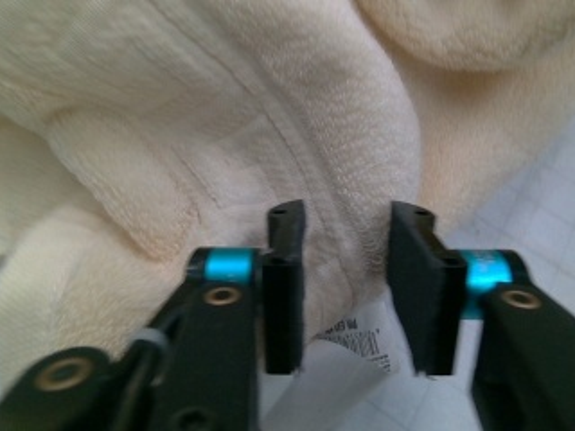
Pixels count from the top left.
Operator: With the spot at pixel (347, 18) as zero, what's the depth of the spot at pixel (450, 178)? Give it in m. A rough figure will do.
Robot: 0.03
Operator: hey which is further back, the spot at pixel (518, 205) or the spot at pixel (347, 284)
Robot: spot at pixel (518, 205)
Operator: What's the distance from my viewpoint to the spot at pixel (451, 184)? Give it in m. A rough figure will do.
Robot: 0.13
Operator: From the camera, how far is the spot at pixel (511, 114)? Give it in m. A rough figure will do.
Robot: 0.13
Operator: Estimate the real-world distance between the spot at pixel (329, 281) and the spot at pixel (347, 18). Give it in m. A rough figure will do.
Robot: 0.07
Operator: What is the distance between the spot at pixel (518, 205) and the spot at pixel (450, 178), measured point to point? Give it in m. A rough figure will do.
Robot: 0.05
Operator: distance camera the spot at pixel (329, 281)
Give it in m. A rough figure will do.
Robot: 0.10
Operator: Report the point-to-point distance between the spot at pixel (347, 284) and the spot at pixel (451, 184). Give it in m. A rough figure will do.
Robot: 0.05
